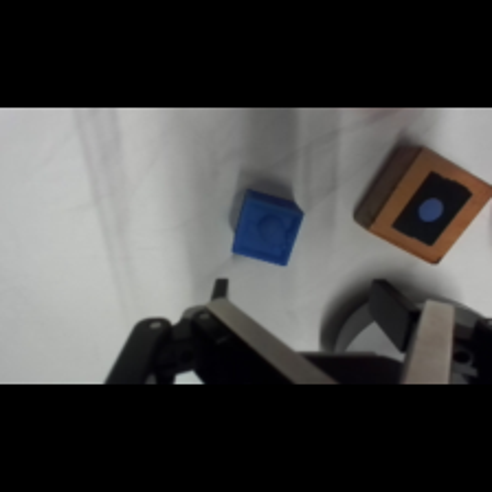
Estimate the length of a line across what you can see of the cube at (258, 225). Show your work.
True span ≈ 5.5 cm
Edge pixels: (237, 220), (294, 235)
Span in pixels = sqrt((294 - 237)^2 + (235 - 220)^2) = 59 px
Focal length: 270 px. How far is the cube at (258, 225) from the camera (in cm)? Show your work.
Depth = focal length * true span / span in pixels = 270 * 5.5 / 59 = 25.2 cm
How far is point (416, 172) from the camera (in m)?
0.241
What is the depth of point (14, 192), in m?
0.287
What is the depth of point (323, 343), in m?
0.348
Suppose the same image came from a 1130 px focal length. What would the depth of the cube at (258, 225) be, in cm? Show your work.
Depth = focal length * true span / span in pixels = 1130 * 5.5 / 59 = 105.3 cm
